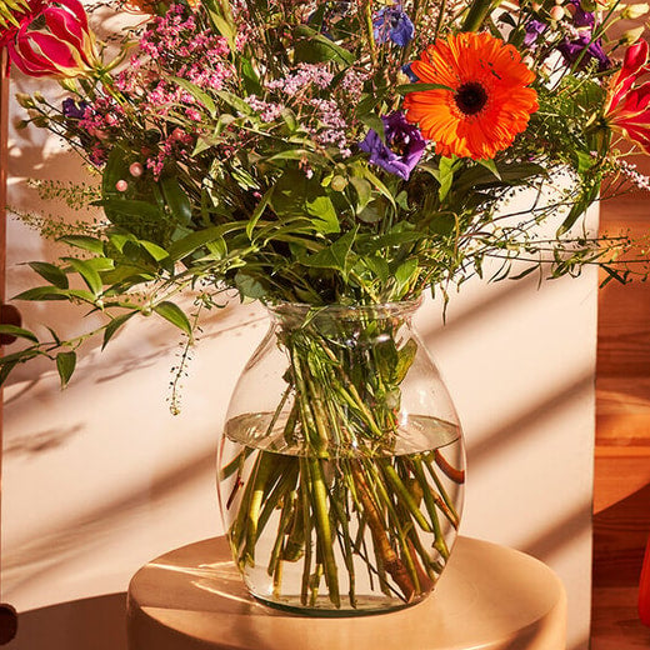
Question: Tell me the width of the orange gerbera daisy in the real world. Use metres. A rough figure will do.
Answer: 0.1 m

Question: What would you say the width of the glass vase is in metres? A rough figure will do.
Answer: 0.2 m

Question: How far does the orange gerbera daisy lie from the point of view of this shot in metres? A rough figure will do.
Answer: 1.3 m

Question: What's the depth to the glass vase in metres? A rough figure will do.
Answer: 1.5 m

